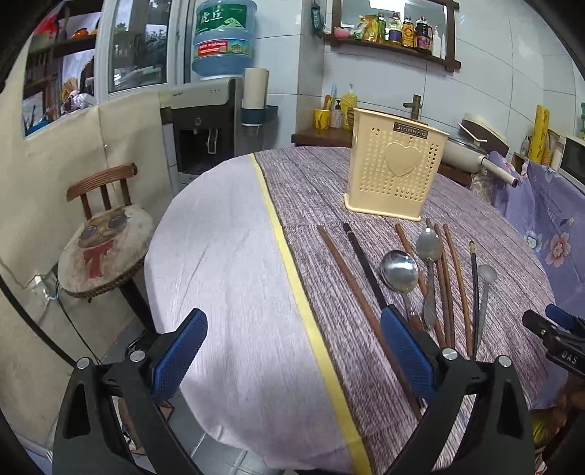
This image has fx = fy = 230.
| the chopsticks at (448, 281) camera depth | 8.3 in |
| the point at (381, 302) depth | 7.7 in |
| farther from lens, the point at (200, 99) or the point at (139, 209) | the point at (200, 99) |
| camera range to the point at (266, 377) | 5.4 in |
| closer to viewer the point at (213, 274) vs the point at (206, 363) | the point at (206, 363) |
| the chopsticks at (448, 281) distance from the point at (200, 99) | 35.3 in |
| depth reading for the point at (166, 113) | 28.2 in |
